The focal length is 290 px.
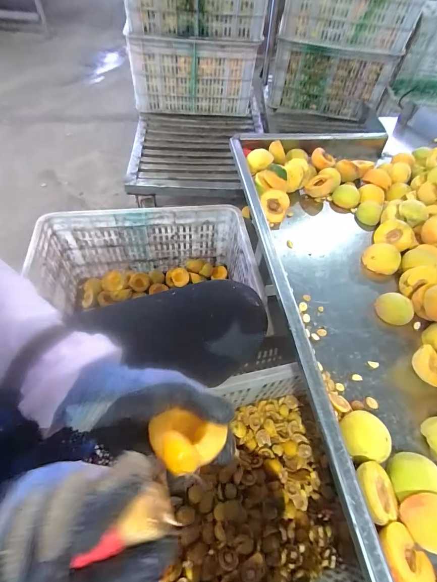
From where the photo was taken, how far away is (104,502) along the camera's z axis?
16.2 cm

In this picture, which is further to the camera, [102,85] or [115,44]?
[115,44]

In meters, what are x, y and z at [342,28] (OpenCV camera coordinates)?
(0.479, -1.016, 1.127)

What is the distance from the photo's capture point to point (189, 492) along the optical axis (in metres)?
0.552

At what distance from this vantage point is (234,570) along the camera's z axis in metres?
0.489

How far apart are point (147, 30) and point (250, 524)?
1469 millimetres

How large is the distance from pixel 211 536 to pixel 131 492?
480 mm

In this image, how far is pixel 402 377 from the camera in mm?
425

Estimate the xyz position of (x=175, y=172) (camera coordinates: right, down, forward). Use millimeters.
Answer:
(-160, -443, 1090)

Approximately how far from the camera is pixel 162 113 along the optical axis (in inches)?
50.33

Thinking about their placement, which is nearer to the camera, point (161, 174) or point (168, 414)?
point (168, 414)

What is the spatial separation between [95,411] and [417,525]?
1.164 feet

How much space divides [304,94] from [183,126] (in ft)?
1.907

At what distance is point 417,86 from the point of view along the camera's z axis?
4.257 ft

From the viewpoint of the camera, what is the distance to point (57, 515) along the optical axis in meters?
0.159

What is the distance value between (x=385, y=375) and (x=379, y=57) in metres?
1.356

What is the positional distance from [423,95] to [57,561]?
184.2 cm

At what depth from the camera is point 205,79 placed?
118.7 cm

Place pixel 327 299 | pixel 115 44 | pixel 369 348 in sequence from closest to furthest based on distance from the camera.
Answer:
pixel 369 348, pixel 327 299, pixel 115 44

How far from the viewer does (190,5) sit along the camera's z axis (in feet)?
3.201

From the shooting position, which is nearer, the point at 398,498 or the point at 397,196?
the point at 398,498

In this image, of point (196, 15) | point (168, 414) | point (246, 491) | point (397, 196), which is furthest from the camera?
point (196, 15)

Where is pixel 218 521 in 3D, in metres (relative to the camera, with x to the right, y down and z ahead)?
(0.000, 0.422, 0.532)
